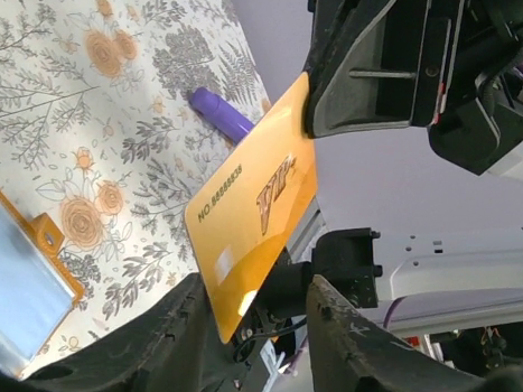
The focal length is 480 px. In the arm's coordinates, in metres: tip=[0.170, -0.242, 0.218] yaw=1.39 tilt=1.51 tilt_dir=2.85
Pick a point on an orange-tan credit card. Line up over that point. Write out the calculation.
Orange-tan credit card: pixel (244, 211)
Where the gripper would land: (241, 286)
Offset right in the picture ≈ -0.012 m
Offset up in the picture ≈ 0.018 m
Picture right, in the arm's axes = (cos(yaw), sin(yaw)) = (cos(1.39), sin(1.39)) = (0.180, 0.984)
Picture up, in the arm's axes = (-sin(yaw), cos(yaw)) = (-0.984, 0.180)
Move = offset right × picture right + offset up × picture up = -0.012 × (0.180, 0.984) + 0.018 × (-0.984, 0.180) = (-0.020, -0.009) m
New position = tip + move = (0.170, -0.242) + (-0.020, -0.009) = (0.150, -0.251) m
Distance to move = √((-0.020)² + (-0.009)²) = 0.022 m
Lined up before moving (within 0.02 m)? 0.022 ≥ 0.02, so no
